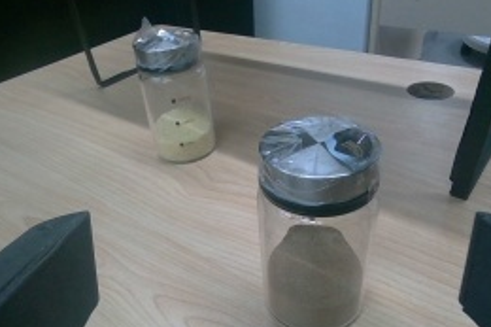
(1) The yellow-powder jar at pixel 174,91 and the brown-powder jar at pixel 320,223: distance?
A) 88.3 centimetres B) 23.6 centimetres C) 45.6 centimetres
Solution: B)
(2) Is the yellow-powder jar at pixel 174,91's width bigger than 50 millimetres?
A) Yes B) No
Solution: A)
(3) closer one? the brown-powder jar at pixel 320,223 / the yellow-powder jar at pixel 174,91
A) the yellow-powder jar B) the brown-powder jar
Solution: B)
